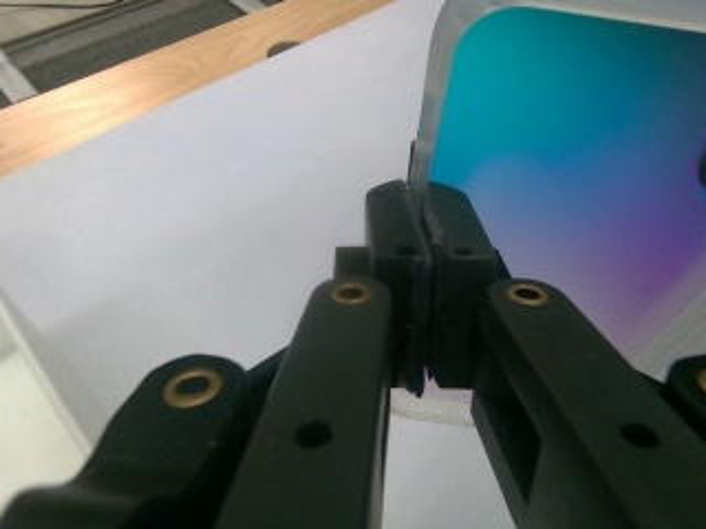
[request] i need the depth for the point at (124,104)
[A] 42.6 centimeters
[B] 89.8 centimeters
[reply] A
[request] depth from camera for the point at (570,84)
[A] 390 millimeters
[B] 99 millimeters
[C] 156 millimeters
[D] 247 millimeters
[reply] B
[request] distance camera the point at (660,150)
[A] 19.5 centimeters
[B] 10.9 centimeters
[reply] B
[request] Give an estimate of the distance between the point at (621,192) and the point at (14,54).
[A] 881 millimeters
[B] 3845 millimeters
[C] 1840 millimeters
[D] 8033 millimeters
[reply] C
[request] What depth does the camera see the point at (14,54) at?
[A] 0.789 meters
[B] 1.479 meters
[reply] B
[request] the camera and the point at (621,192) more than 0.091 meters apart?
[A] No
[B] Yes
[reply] B
